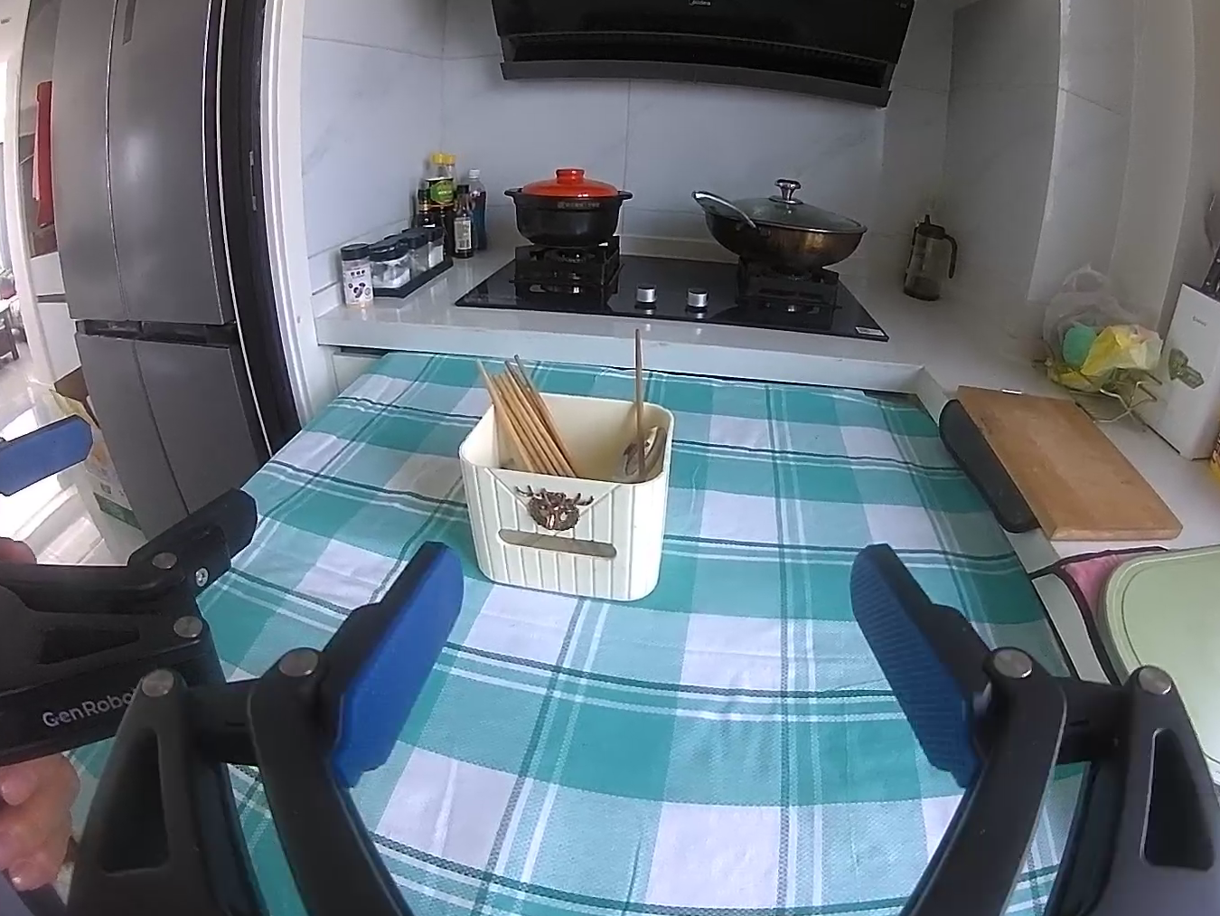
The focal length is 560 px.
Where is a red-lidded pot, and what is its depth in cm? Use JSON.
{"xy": [568, 210], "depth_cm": 97.8}
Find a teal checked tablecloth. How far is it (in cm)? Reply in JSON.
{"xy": [710, 714], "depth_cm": 34.9}
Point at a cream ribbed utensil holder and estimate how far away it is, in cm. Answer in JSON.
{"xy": [573, 516], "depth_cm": 40.5}
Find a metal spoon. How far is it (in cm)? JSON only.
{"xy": [640, 448], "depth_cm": 49.1}
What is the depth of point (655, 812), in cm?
27.7
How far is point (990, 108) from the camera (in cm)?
89.5
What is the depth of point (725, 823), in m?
0.269
